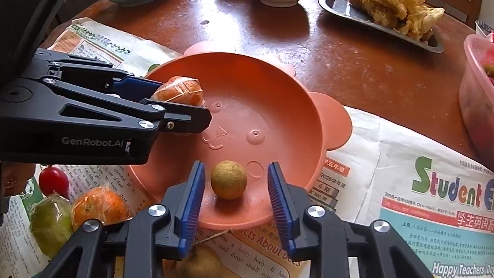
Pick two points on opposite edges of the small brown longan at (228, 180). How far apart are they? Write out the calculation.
Actual size ≈ 2.5 cm
Opposite edges: (228, 160), (228, 200)
Apparent size = 200 - 160 = 40 px
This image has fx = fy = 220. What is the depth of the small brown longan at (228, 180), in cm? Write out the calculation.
Distance = focal length · actual size / apparent size = 220 · 2.5 / 40 = 13.8 cm
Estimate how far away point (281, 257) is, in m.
0.114
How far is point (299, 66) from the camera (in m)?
0.219
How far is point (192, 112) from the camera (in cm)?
14.6
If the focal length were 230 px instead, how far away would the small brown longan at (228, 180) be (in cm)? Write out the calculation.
Distance = focal length · actual size / apparent size = 230 · 2.5 / 40 = 14.4 cm
